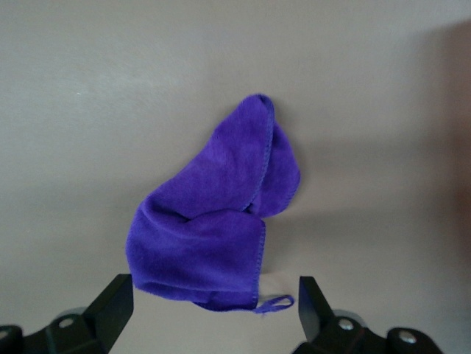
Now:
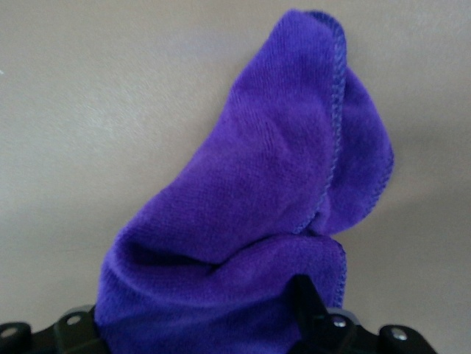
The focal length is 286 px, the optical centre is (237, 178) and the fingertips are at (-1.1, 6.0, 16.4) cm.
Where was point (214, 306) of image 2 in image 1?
[185, 238]
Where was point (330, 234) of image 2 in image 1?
[260, 217]
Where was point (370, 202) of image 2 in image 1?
[285, 202]
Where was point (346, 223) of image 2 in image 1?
[271, 212]
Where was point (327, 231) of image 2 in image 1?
[259, 215]
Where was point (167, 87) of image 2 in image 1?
[178, 121]
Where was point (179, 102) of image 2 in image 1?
[184, 130]
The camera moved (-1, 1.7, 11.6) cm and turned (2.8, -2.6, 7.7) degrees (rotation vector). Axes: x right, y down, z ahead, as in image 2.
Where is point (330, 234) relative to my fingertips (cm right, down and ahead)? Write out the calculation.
Same point in image 1: (260, 217)
Lens distortion: small
Without the rotation = (260, 217) rotated by (-2.8, 2.6, -7.7) degrees = (279, 227)
Parallax in x = 279 − 330 = -51 px
Pixels from centre = 279 − 237 = 42 px
Depth = (focal length × move right − pixels from centre × move ahead) / parallax = (286 × (-1) − 42 × 11.6) / (-51) = (-286 − 487.2) / (-51) = -773.2 / (-51) = 15.2 cm
Right of the camera = (x − centre x) × depth / focal length = (330 − 237) × 15.2 / 286 = 4.9 cm
Down from the camera = (y − centre y) × depth / focal length = (234 − 178) × 15.2 / 286 = 3.0 cm
Offset = (right, down, depth) − fingertips = (4.9, 3.0, 15.2) − (-1.1, 6.0, 16.4) = (6.0, -3.0, -1.2) cm
Between the fingers? no
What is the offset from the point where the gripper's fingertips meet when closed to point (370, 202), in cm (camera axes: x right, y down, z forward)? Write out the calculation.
Same point in image 1: (285, 202)
Lens distortion: small
Without the rotation = (285, 202) rotated by (-2.8, 2.6, -7.7) degrees = (302, 209)
Parallax in x = 302 − 370 = -68 px
Pixels from centre = 302 − 237 = 65 px
Depth = (focal length × move right − pixels from centre × move ahead) / parallax = (286 × (-1) − 65 × 11.6) / (-68) = (-286 − 754) / (-68) = -1040 / (-68) = 15.3 cm
Right of the camera = (x − centre x) × depth / focal length = (370 − 237) × 15.3 / 286 = 7.1 cm
Down from the camera = (y − centre y) × depth / focal length = (202 − 178) × 15.3 / 286 = 1.3 cm
Offset = (right, down, depth) − fingertips = (7.1, 1.3, 15.3) − (-1.1, 6.0, 16.4) = (8.2, -4.7, -1.1) cm
Between the fingers? no
